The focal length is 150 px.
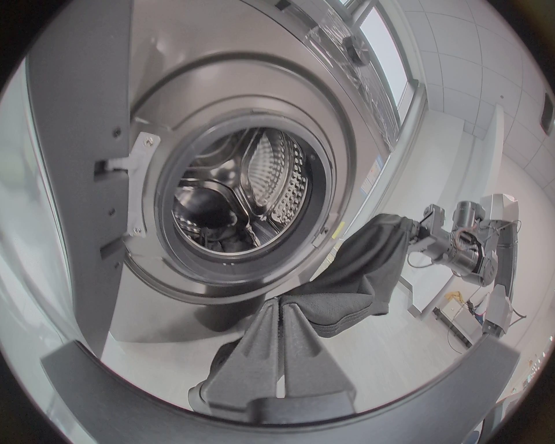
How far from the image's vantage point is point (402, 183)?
5.942ft

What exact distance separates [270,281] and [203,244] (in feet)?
0.663

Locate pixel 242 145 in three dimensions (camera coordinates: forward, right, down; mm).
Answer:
(425, -105, -235)

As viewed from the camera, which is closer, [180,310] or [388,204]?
[180,310]

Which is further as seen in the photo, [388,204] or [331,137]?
[388,204]

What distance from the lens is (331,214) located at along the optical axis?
1.178 ft

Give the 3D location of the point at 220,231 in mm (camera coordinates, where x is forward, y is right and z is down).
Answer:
(429, -167, 31)

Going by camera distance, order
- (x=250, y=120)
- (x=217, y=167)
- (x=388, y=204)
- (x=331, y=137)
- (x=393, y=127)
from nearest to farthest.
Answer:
1. (x=250, y=120)
2. (x=331, y=137)
3. (x=393, y=127)
4. (x=217, y=167)
5. (x=388, y=204)

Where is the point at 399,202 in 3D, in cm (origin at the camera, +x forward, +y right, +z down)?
(185.0, 182.5, -28.8)

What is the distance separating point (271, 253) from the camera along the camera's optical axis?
0.381 meters

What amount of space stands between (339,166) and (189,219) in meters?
0.507

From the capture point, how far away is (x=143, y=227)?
15.7 cm

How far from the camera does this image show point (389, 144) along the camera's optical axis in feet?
0.991

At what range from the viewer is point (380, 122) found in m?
0.250

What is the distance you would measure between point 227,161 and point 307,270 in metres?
0.413

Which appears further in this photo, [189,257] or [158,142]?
[189,257]

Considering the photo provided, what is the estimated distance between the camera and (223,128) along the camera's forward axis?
14.7 cm

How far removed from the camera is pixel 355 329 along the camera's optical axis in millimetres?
711

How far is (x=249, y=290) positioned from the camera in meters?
0.359

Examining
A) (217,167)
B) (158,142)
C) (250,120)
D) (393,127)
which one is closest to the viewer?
(158,142)

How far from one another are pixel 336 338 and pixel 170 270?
80.3 cm

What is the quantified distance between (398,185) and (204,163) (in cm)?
254.8

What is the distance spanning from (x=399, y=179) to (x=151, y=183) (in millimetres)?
2694
